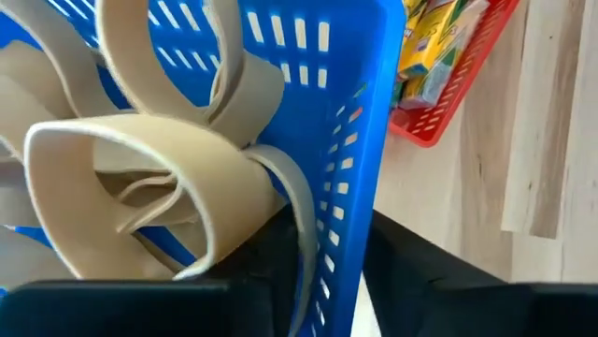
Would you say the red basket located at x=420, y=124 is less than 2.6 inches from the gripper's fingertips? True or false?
False
